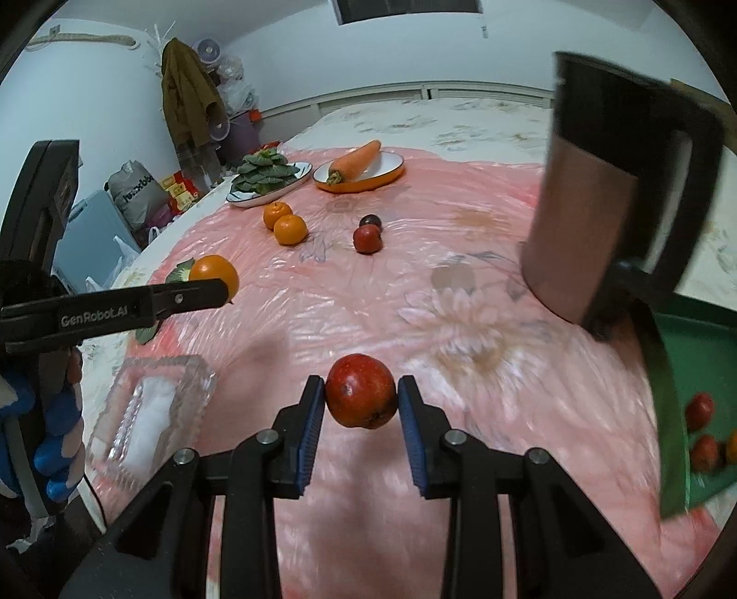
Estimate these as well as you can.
Operator: For this photo, is the spot at pixel [541, 438] or the spot at pixel [368, 175] closer to the camera?
Robot: Pretty sure it's the spot at pixel [541, 438].
Operator: how far away is the spot at pixel [467, 307] from the camera in this shot
Give it in cm.
Robot: Around 23.5 centimetres.
Operator: distance from camera to the spot at pixel [449, 158] (cm)?
Robot: The depth is 47.4 centimetres.
Operator: please estimate depth for the spot at pixel [552, 398]
Give it in cm.
Robot: It's roughly 16.2 centimetres from the lens.
Operator: How far apart are the spot at pixel [246, 527] and the spot at pixel [449, 158] in real space, point to point (cm)?
Robot: My estimate is 58.1 centimetres.
Operator: Is the camera more than 100 centimetres away from the spot at pixel [242, 93]?
Robot: yep
Operator: depth of the spot at pixel [246, 527]
Give it in cm.
Robot: Estimated at 4.1 centimetres.
